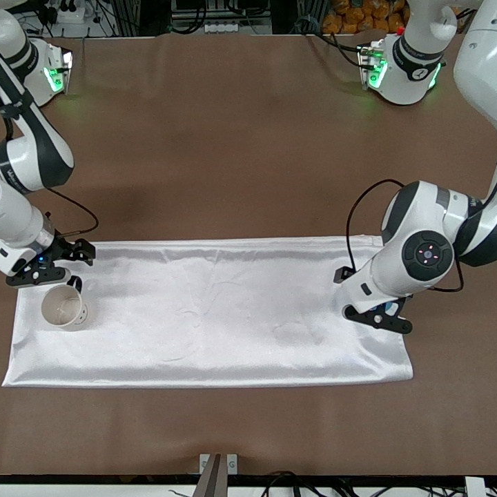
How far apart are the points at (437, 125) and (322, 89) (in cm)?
32.2
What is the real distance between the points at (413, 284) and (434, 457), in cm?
53.0
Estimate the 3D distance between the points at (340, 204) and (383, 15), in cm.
148.4
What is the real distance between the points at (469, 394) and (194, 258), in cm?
68.2
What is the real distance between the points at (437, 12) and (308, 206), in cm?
50.5
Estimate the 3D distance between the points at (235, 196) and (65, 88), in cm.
58.8
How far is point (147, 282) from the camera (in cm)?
109.1
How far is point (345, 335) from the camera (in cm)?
103.4
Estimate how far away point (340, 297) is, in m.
1.061
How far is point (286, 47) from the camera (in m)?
1.320
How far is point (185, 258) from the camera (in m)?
1.104
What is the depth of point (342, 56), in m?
1.317
